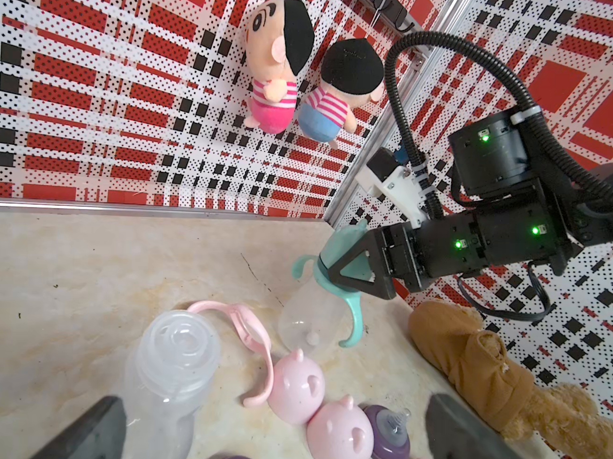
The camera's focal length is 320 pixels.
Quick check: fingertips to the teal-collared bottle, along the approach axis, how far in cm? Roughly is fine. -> About 26cm, forward only.
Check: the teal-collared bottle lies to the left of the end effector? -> No.
